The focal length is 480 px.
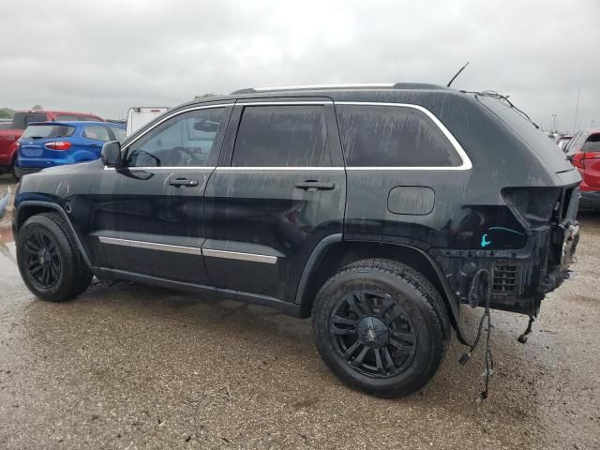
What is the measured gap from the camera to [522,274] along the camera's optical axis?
2.48 m

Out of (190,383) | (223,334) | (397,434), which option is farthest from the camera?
(223,334)

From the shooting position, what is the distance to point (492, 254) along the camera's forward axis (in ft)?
8.21

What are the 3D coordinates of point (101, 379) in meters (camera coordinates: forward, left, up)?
(2.93, 1.20, -0.94)

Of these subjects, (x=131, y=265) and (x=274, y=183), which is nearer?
(x=274, y=183)

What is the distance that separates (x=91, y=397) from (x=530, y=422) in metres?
2.41

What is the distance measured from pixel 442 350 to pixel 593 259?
4429mm

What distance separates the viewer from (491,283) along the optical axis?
99.0 inches

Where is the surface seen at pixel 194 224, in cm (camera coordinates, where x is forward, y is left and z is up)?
(333, 73, 0)

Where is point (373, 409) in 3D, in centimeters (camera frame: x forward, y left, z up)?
(268, -41, -102)

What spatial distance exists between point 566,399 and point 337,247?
1.59m

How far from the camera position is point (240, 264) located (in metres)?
3.17

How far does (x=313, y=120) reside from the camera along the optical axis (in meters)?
3.05

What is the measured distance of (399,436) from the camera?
8.01 feet

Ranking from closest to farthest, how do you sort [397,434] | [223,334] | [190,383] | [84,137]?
[397,434] → [190,383] → [223,334] → [84,137]

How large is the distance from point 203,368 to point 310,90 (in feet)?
6.32

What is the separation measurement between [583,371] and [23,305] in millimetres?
4355

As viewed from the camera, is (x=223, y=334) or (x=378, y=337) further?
(x=223, y=334)

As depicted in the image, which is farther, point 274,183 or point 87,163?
point 87,163

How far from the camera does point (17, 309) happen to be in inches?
159

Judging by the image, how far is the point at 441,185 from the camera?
257 centimetres

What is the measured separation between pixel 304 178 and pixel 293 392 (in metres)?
1.27

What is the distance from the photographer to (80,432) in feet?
7.95
